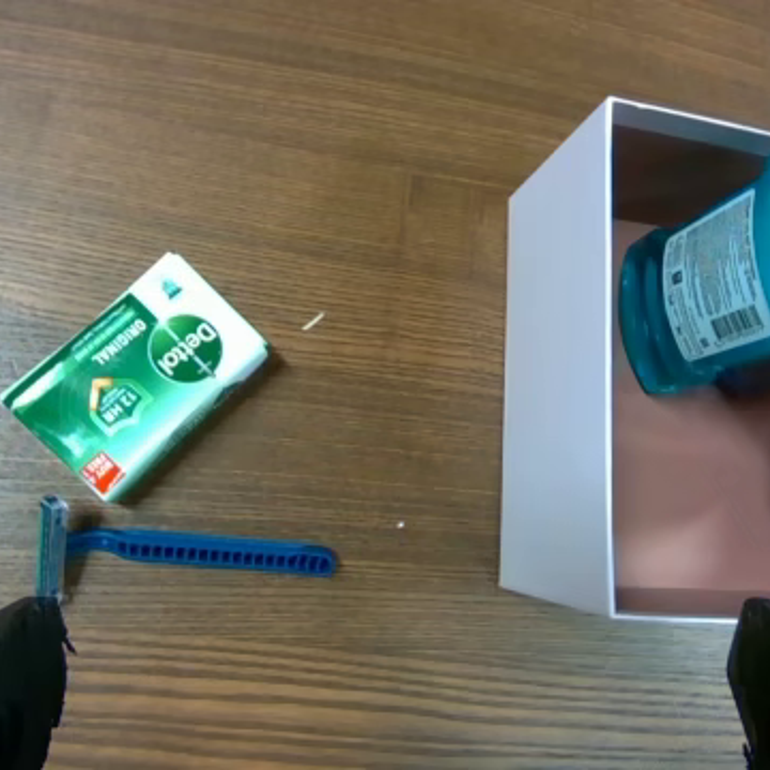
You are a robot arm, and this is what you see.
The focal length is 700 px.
fingertip distance (the blue mouthwash bottle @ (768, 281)) - 22.0 cm.
fingertips → the blue razor - 20.7 cm.
fingertips to the green soap carton @ (135, 381) - 19.8 cm.
